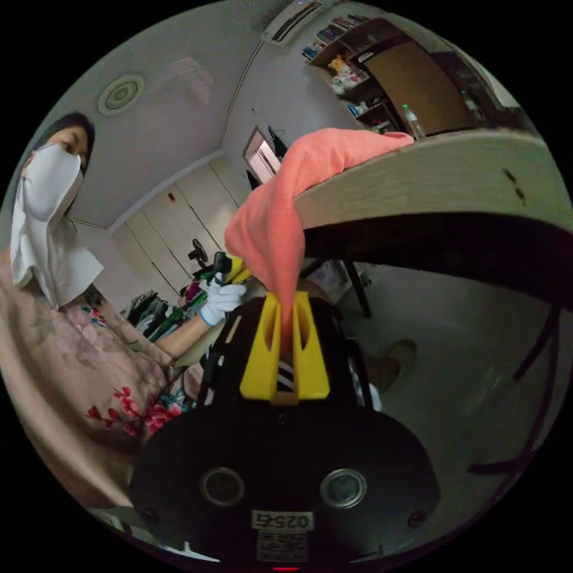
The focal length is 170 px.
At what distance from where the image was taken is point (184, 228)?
9.938ft

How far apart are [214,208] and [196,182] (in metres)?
0.741

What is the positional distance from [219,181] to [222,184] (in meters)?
0.093

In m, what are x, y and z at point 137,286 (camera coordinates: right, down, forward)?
(-3.150, -0.113, 2.669)

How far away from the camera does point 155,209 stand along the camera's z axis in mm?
2645

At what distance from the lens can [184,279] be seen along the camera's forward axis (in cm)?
324.2

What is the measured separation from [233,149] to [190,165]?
105.2 cm

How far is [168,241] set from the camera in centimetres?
292.6

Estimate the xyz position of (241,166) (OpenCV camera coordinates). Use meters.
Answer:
(-1.025, -2.704, 2.988)

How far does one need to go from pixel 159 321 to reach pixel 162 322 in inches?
0.89

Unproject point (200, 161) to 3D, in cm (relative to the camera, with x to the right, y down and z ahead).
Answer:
(-198.1, -293.2, 281.5)

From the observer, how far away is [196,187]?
9.619ft

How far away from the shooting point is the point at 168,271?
303.8 cm

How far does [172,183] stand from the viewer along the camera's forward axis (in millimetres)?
2673

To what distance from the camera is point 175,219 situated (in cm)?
289.7

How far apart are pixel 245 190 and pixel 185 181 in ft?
4.554

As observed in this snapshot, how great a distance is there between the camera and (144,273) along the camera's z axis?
9.135ft

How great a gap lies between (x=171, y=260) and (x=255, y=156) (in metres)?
2.765
